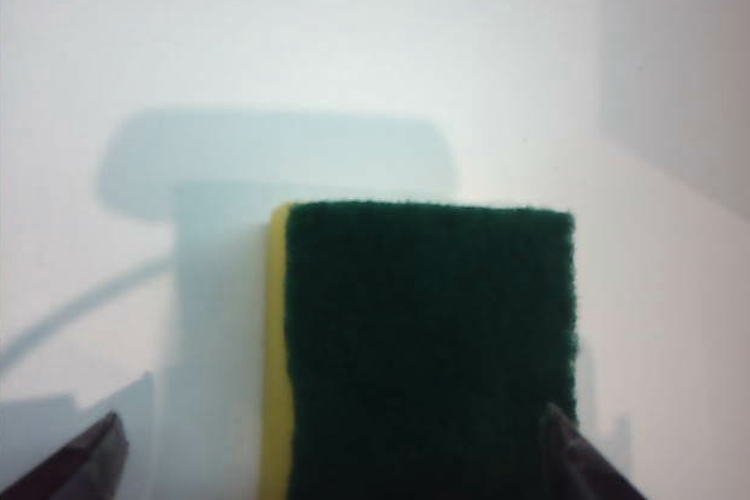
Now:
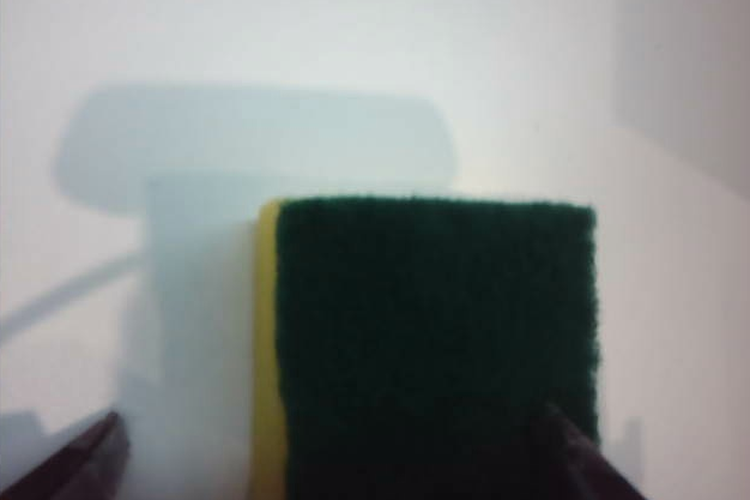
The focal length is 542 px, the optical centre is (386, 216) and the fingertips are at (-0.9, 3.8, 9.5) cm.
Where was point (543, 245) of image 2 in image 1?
[525, 246]
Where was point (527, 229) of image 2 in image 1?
[511, 232]
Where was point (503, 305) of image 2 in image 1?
[489, 299]
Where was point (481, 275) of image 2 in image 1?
[469, 272]
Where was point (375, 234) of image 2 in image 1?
[374, 233]
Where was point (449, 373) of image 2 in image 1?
[442, 358]
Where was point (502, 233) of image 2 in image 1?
[488, 234]
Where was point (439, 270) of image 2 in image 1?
[431, 267]
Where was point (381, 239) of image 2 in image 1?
[379, 237]
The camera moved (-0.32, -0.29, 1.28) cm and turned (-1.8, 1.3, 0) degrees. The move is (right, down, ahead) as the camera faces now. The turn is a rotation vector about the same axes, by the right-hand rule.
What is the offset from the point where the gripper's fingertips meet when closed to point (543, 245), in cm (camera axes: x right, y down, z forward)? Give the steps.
Match in image 1: (525, 246)
Lens distortion: small
Corrected for the turn = (525, 246) rotated by (1.8, -1.3, 0) degrees = (512, 229)
Shift in x = 512 - 543 = -31 px
Pixels from centre = 512 - 386 = 126 px
Depth = (focal length * move right - pixels from centre * move ahead) / shift = (542 * (-0.32) - 126 * 1.28) / (-31) = (-173.44 - 161.28) / (-31) = -334.72 / (-31) = 10.8 cm
Right of the camera = (x - centre x) * depth / focal length = (543 - 386) * 10.8 / 542 = 3.1 cm
Down from the camera = (y - centre y) * depth / focal length = (245 - 216) * 10.8 / 542 = 0.6 cm
Offset = (right, down, depth) - fingertips = (3.1, 0.6, 10.8) - (-0.9, 3.8, 9.5) = (4.0, -3.2, 1.3) cm
Between the fingers? no
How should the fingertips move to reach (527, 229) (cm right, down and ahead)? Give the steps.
Match in image 1: (511, 232)
Lens distortion: small
Corrected for the turn = (511, 232) rotated by (1.8, -1.3, 0) degrees = (498, 215)
Shift in x = 498 - 527 = -29 px
Pixels from centre = 498 - 386 = 112 px
Depth = (focal length * move right - pixels from centre * move ahead) / shift = (542 * (-0.32) - 112 * 1.28) / (-29) = (-173.44 - 143.36) / (-29) = -316.8 / (-29) = 10.9 cm
Right of the camera = (x - centre x) * depth / focal length = (527 - 386) * 10.9 / 542 = 2.8 cm
Down from the camera = (y - centre y) * depth / focal length = (229 - 216) * 10.9 / 542 = 0.3 cm
Offset = (right, down, depth) - fingertips = (2.8, 0.3, 10.9) - (-0.9, 3.8, 9.5) = (3.7, -3.5, 1.4) cm
Between the fingers? no
